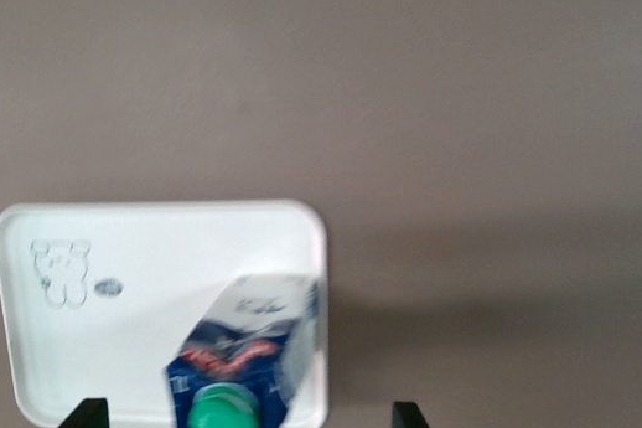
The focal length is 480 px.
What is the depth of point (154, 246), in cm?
42.6
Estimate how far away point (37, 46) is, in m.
0.413
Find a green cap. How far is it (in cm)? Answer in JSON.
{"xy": [222, 419], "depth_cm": 22.6}
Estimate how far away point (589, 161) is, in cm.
37.6
